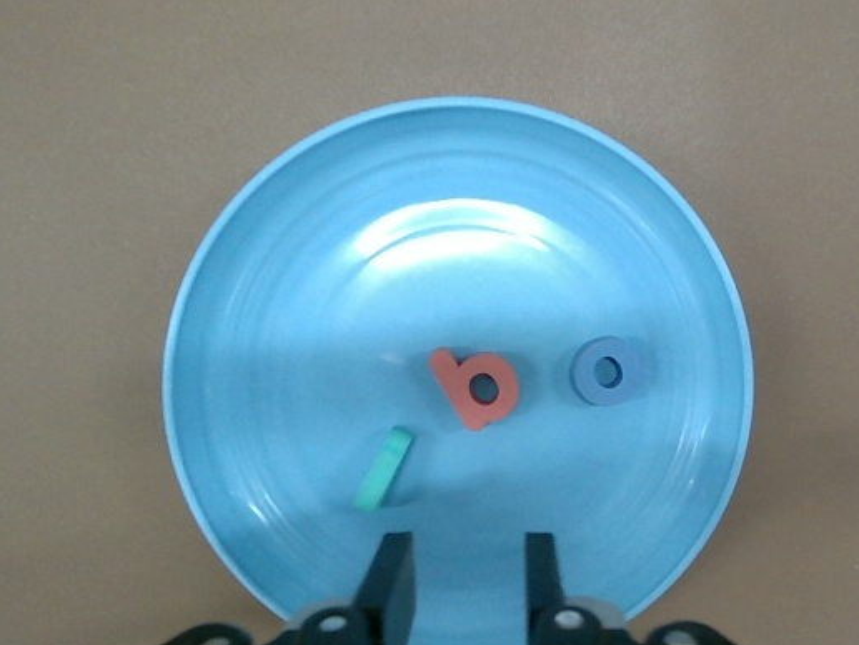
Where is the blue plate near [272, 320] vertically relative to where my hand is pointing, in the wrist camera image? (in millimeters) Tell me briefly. The blue plate is 58 mm up.
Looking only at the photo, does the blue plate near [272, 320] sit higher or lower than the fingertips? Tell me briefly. The blue plate near [272, 320] is higher in the photo.
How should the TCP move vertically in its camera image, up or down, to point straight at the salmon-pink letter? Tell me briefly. Move up in the image.
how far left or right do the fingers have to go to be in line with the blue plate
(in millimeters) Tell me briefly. Roughly 72 mm to the left.
